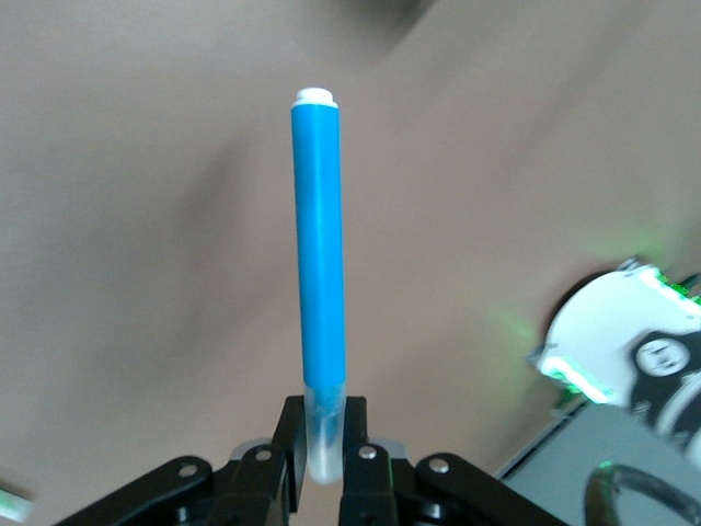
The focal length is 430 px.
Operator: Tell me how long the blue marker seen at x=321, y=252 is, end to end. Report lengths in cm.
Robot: 13.3 cm
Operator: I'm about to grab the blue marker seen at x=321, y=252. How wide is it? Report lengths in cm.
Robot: 1.4 cm
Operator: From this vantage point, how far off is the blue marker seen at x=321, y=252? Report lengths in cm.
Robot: 13.0 cm
